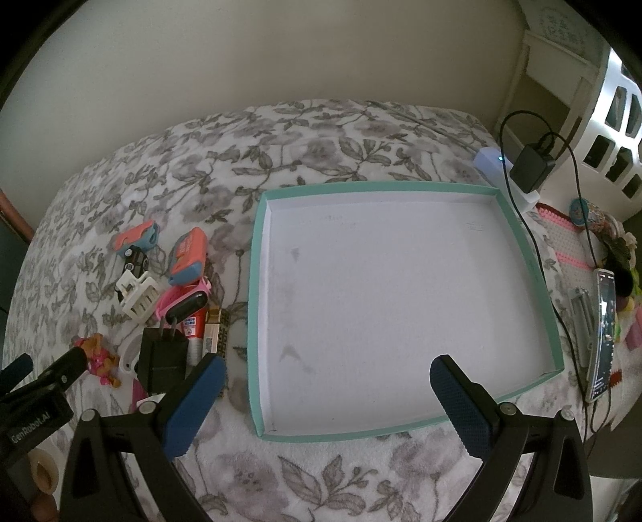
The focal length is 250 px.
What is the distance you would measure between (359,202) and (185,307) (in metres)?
0.204

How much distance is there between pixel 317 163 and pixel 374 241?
0.455 ft

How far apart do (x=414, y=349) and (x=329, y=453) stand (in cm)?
11.2

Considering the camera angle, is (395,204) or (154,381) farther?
(395,204)

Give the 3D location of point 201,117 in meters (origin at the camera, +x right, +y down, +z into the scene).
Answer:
(-0.270, -0.361, 0.399)

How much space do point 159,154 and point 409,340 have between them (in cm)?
52.1

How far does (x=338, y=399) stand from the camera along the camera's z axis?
7.14 inches

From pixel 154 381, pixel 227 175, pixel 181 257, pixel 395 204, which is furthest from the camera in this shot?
pixel 227 175

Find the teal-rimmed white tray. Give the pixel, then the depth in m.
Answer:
(257,305), 0.193 m

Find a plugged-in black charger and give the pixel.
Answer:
[532,167]

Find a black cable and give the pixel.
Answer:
(566,330)

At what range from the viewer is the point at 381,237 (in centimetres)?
24.2

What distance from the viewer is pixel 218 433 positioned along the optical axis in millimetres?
171

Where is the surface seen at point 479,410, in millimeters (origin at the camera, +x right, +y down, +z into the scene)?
(51, 43, 63)

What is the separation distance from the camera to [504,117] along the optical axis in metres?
0.363

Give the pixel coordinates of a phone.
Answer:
(602, 333)

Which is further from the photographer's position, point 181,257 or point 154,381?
point 181,257

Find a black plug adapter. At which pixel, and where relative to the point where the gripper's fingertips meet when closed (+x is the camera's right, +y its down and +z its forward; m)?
(163,353), offset (-0.132, 0.020, 0.033)

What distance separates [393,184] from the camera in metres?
0.241

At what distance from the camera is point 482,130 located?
13.75 inches

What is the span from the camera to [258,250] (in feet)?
0.702

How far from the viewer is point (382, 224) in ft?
0.813
